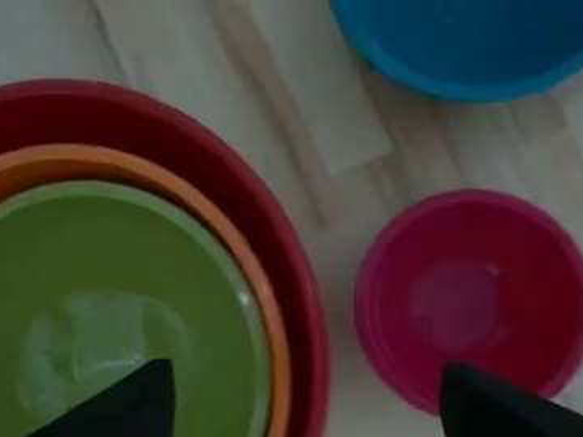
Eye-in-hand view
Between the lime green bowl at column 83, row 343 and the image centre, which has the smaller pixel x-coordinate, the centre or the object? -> The object
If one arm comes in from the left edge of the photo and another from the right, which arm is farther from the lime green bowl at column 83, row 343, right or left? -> Right
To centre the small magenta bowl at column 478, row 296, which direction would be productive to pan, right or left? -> Right
